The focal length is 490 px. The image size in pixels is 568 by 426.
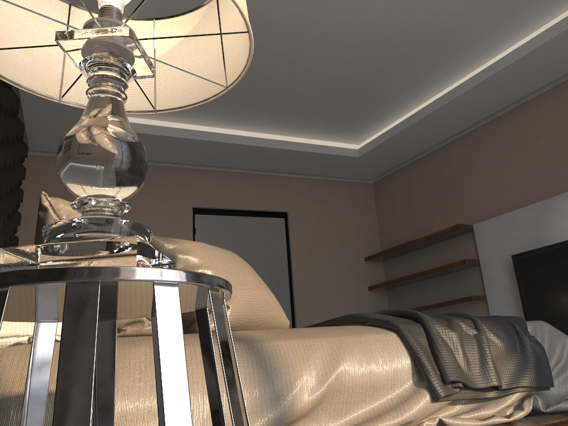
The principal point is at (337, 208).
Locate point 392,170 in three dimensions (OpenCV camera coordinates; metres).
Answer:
(0.63, -0.44, 5.57)

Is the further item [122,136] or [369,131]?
[369,131]

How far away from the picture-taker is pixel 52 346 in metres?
0.78

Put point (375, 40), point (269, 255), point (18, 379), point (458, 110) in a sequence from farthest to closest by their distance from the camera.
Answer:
point (269, 255), point (458, 110), point (375, 40), point (18, 379)

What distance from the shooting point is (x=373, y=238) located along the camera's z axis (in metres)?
5.58

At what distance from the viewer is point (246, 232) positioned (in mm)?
4985

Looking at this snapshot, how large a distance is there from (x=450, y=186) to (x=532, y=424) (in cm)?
361

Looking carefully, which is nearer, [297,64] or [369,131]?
[297,64]

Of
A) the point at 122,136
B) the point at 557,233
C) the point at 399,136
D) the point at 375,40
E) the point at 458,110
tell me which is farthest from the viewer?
the point at 399,136

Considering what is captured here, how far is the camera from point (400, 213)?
538cm

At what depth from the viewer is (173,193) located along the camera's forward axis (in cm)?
473

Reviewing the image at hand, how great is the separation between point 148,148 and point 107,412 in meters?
3.93

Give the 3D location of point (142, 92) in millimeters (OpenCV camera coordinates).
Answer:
(-408, -242, 1020)

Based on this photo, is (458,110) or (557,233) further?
(458,110)

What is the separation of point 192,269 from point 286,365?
548 millimetres

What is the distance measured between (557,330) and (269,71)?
2819mm

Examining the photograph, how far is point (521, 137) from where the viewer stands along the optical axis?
168 inches

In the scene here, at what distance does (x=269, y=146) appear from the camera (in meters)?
4.63

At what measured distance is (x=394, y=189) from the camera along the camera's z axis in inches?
217

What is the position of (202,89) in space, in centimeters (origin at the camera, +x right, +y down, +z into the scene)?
(-28, -24, 100)

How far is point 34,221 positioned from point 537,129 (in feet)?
14.2

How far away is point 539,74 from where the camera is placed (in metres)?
3.86

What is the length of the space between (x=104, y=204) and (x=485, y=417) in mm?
1251
